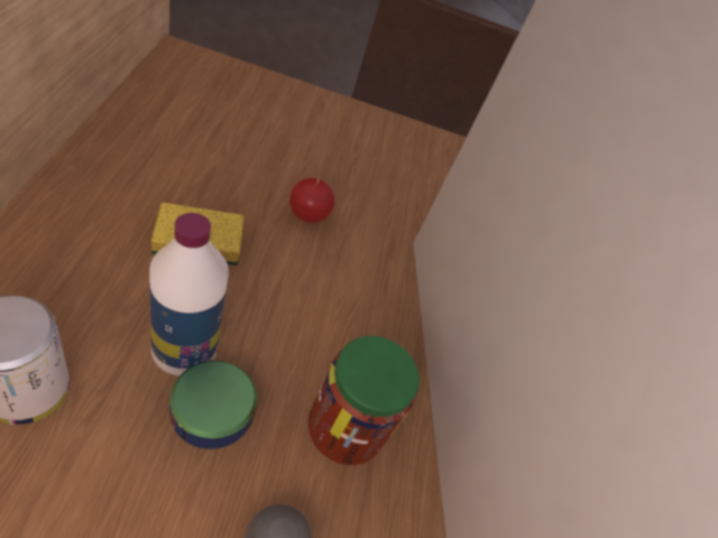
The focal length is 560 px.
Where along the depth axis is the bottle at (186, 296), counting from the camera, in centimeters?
Maybe 49.4 cm.
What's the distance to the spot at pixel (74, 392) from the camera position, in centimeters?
55.4 cm or so.
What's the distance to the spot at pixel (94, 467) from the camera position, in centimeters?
The camera is 51.5 cm from the spot at pixel (94, 467).
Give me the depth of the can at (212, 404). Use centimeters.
It's about 54.8 cm away.
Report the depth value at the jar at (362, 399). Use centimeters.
49.2 cm.
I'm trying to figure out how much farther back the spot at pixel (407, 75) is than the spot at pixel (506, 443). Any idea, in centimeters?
Close to 126.7 cm.
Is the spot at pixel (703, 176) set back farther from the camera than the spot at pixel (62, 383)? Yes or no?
no
